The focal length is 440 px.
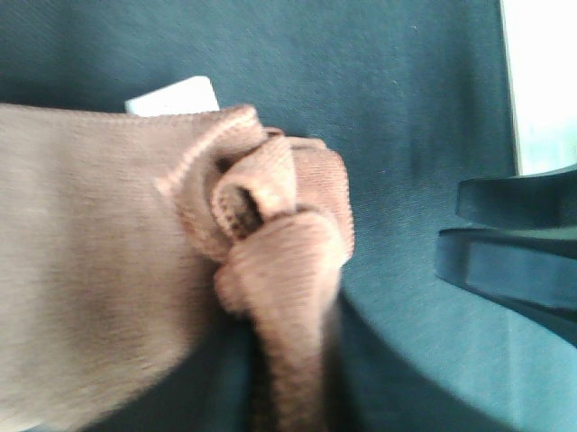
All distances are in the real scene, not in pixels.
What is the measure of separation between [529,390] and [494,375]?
0.204 ft

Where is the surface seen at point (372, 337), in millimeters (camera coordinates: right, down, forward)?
(17, 28, 89)

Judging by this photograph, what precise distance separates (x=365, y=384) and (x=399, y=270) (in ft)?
0.745

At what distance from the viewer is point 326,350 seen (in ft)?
0.264

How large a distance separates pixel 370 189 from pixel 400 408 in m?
0.213

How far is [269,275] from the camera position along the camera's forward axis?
8.4 centimetres

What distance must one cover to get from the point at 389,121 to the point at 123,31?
6.50 inches

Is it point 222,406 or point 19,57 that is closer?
point 222,406

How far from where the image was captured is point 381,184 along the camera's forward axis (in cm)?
27.8

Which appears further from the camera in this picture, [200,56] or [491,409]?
[491,409]

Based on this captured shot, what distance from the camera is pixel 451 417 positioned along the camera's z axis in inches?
2.44

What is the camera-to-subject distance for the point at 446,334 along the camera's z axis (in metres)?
0.321

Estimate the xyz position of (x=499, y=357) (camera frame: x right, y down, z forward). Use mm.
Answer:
(171, 131, 363)

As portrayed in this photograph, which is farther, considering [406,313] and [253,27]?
[406,313]

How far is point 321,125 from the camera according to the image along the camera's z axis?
247 mm

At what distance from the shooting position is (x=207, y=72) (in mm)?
205

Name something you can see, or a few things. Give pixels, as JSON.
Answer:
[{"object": "white tag", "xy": [175, 94]}]

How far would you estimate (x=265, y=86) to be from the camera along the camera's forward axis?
0.225 meters
